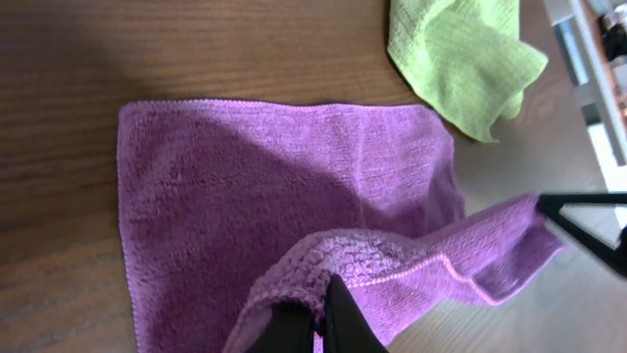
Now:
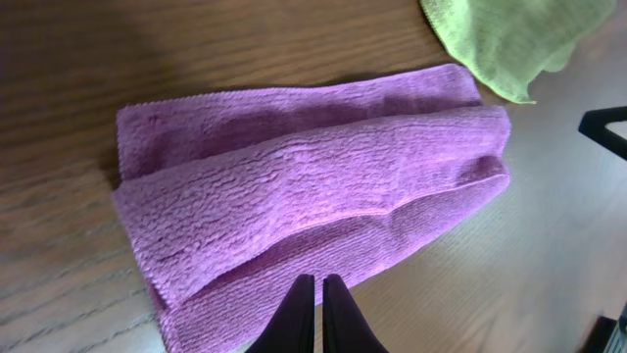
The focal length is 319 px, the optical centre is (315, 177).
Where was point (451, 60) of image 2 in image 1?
[418, 100]
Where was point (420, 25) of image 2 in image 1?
[389, 69]
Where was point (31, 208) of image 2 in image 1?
[26, 182]
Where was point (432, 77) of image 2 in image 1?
[403, 113]
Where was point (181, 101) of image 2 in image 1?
[179, 103]
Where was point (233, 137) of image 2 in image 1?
[224, 140]
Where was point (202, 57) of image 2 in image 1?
[200, 71]
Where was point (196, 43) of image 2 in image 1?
[195, 60]
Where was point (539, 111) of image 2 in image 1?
[504, 152]
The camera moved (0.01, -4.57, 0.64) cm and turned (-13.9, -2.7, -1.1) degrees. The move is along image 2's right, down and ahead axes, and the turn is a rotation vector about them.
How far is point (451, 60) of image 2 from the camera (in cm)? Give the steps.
Match in image 1: (418, 100)
Lens distortion: small
With the camera's turn undone = (418, 100) rotated by (13.9, 2.7, 1.1) degrees = (448, 11)
Shift in y = 11 - 60 = -49 px
Pixels from centre = 11 - 177 = -166 px
Depth = (focal length * move down - pixels from centre * move ahead) / shift = (319 * (-4.57) - (-166) * 0.64) / (-49) = (-1457.83 - (-106.24)) / (-49) = -1351.59 / (-49) = 27.6 cm
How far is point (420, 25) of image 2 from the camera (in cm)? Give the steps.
Match in image 1: (389, 69)
Lens distortion: small
With the camera's turn undone = (389, 69) rotated by (13.9, 2.7, 1.1) degrees = (419, -27)
Shift in y = -27 - 25 = -52 px
Pixels from centre = -27 - 177 = -204 px
Depth = (focal length * move down - pixels from centre * move ahead) / shift = (319 * (-4.57) - (-204) * 0.64) / (-52) = (-1457.83 - (-130.56)) / (-52) = -1327.27 / (-52) = 25.5 cm
